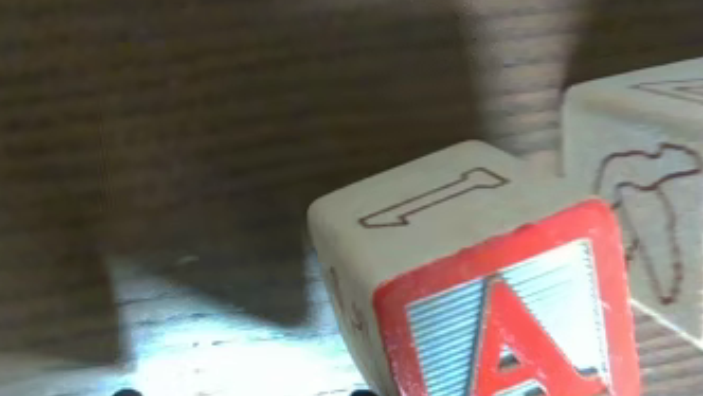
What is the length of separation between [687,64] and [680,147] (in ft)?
0.098

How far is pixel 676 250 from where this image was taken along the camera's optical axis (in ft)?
0.309

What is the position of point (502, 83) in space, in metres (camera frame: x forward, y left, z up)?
(0.108, -0.022, 0.017)

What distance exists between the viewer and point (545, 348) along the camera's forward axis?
0.279 ft

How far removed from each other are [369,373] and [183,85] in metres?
0.046

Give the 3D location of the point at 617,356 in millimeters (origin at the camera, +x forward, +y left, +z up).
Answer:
(89, -31, -19)

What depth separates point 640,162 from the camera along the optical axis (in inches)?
3.81

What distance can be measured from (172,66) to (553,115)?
0.059 m

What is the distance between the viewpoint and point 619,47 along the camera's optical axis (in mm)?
112

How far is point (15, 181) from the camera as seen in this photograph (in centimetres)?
8.9

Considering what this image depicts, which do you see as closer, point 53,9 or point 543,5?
point 53,9

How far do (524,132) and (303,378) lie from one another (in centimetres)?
5.2

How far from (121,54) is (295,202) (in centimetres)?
3.3

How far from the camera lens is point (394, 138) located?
0.105m

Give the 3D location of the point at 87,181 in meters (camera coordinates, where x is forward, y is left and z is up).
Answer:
(0.092, 0.037, 0.002)

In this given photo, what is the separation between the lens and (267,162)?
0.100 metres

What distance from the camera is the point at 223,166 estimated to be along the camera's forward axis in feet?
0.322

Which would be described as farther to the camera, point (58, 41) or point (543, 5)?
point (543, 5)

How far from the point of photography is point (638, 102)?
9.9 cm

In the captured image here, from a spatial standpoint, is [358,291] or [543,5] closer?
[358,291]
